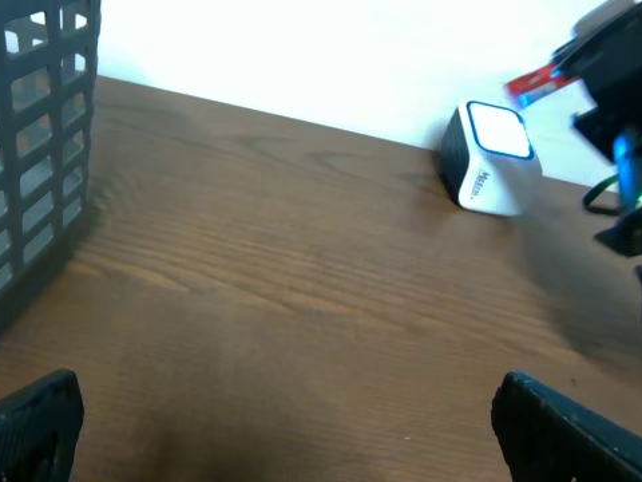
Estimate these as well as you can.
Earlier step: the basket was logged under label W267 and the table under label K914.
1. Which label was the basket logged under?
The basket was logged under label W267.
2. Depth estimate for the point @ column 486, row 166, please. Give it in inches. Format: JSON
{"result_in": 18.4}
3. Which is closer to the camera if you compare pixel column 384, row 185 and pixel column 158, row 238? Format: JSON
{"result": "pixel column 158, row 238"}
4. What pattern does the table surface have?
It has a brown wood-grain pattern.
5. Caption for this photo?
A wooden tabletop with a plastic basket on the left and a small boxy device near a white wall, seen between gripper fingers.
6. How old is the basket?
The photo can't show how old the basket is.
7. Any idea how far the point @ column 486, row 166 is from pixel column 99, row 443, in inches? Format: JSON
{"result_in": 16.7}
